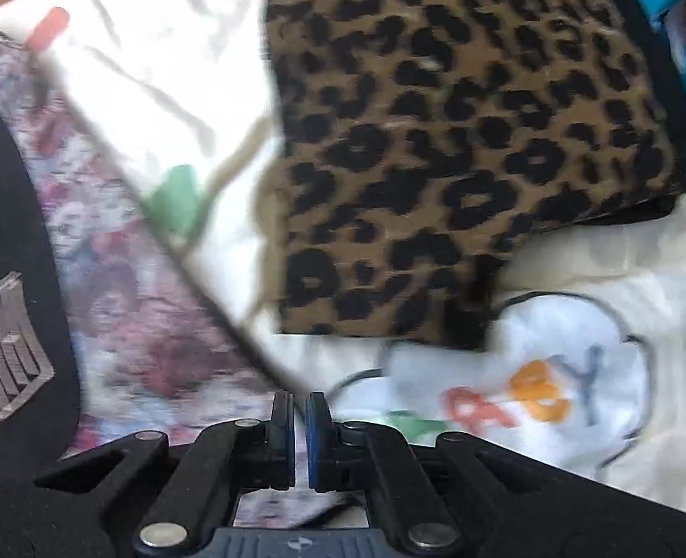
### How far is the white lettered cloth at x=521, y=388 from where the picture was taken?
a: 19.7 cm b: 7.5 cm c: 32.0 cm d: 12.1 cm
a

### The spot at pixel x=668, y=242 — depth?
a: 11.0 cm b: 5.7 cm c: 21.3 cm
c

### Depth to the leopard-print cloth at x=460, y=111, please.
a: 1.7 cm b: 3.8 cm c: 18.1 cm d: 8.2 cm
c

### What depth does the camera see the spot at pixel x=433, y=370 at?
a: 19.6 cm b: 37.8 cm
a

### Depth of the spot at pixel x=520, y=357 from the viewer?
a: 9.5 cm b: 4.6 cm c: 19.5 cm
c

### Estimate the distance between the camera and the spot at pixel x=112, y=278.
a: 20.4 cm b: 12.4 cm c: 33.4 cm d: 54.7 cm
a

